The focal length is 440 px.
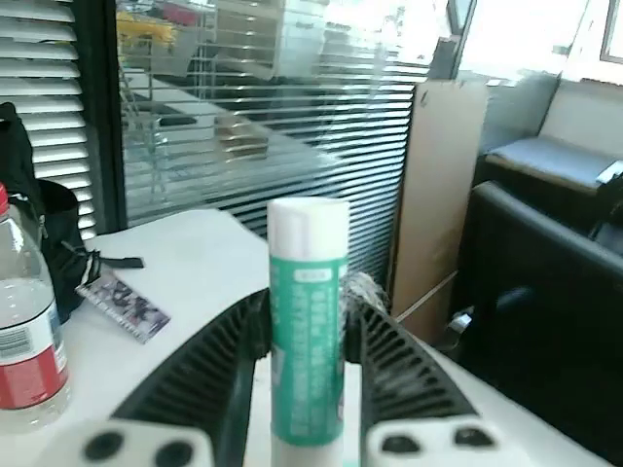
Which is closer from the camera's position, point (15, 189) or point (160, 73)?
point (15, 189)

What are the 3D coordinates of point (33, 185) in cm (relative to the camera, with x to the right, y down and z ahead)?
(-26.7, -4.5, 40.9)

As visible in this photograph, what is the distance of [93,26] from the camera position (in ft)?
1.816

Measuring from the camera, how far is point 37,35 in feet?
1.712

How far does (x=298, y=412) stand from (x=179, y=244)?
0.591 meters

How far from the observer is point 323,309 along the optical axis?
12.1 centimetres

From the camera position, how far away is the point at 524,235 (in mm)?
521

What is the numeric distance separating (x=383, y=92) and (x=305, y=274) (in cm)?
101.2

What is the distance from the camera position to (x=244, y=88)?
30.58 inches

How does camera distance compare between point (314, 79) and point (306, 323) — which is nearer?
point (306, 323)

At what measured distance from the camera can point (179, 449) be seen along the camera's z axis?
0.072m

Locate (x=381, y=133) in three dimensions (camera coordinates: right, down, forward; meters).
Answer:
(0.153, -0.254, 1.112)

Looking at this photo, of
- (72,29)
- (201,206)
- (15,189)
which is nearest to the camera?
(15,189)

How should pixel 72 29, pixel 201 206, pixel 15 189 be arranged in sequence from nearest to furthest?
1. pixel 15 189
2. pixel 72 29
3. pixel 201 206

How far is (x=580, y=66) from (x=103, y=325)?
2.001 meters

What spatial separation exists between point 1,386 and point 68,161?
1.159ft

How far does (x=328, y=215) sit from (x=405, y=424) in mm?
56

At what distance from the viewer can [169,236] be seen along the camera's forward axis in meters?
0.691

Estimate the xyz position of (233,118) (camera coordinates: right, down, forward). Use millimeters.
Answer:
(-156, -206, 782)

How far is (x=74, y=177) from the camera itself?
614 mm

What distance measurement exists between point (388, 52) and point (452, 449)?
3.451 ft

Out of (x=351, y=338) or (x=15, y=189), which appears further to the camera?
(x=15, y=189)

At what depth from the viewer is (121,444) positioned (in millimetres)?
72
